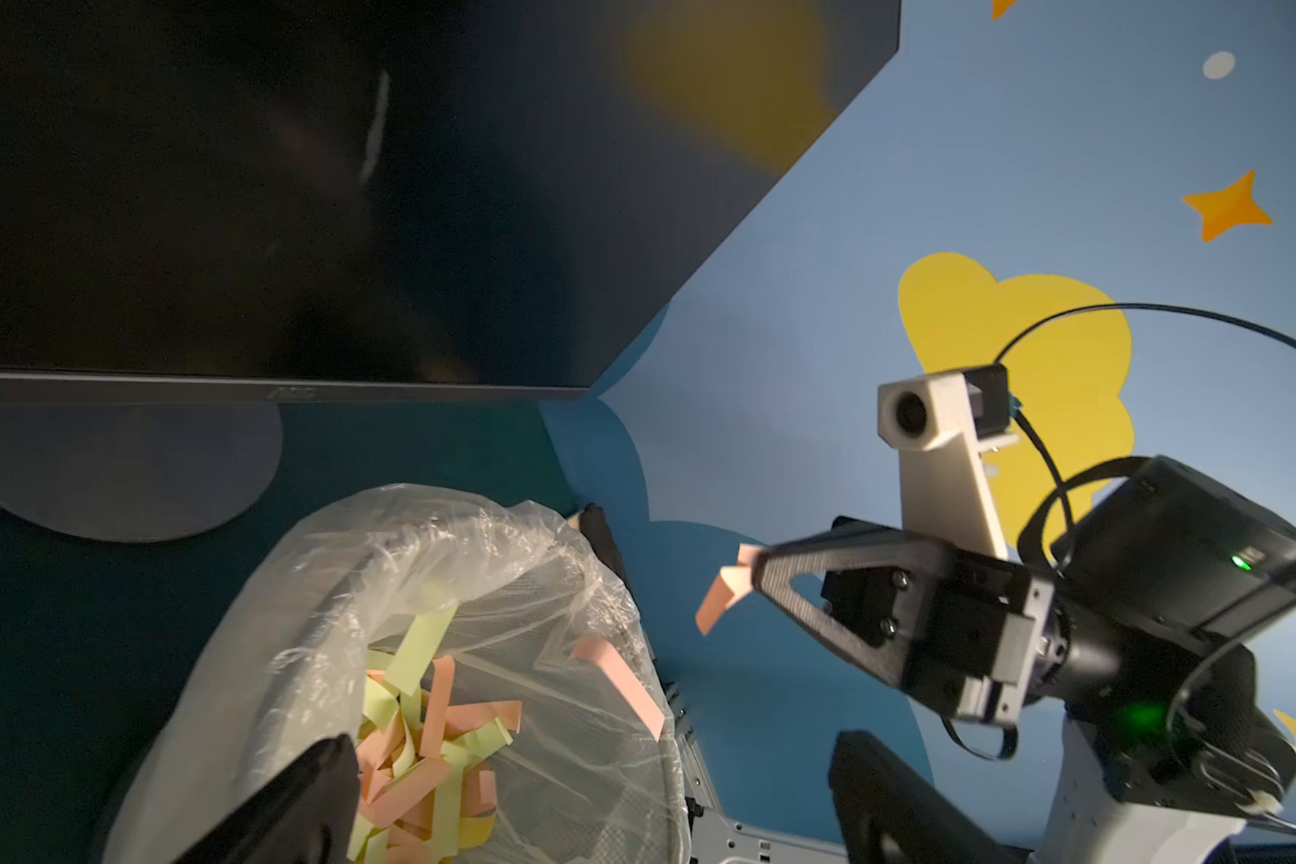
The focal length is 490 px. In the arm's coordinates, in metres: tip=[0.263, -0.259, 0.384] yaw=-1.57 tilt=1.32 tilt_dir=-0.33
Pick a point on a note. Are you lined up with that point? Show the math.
Note: at (721, 593)
Going straight down, the gripper lands at: (93, 843)
Offset right in the image ≈ 0.112 m
Offset up in the image ≈ 0.076 m
Image right, in the arm's axes = (cos(yaw), sin(yaw)) = (cos(-1.57), sin(-1.57)) = (0.001, -1.000)
Image up, in the arm's axes = (-sin(yaw), cos(yaw)) = (1.000, 0.001)
Move = offset right × image right + offset up × image up = 0.112 × (0.001, -1.000) + 0.076 × (1.000, 0.001) = (0.076, -0.112) m
Goal = tip + move = (0.263, -0.259) + (0.076, -0.112) = (0.339, -0.371) m
Length of the move = √(0.076² + (-0.112)²) = 0.135 m
Lined up (within 0.02 m)? 0.135 ≥ 0.02, so no
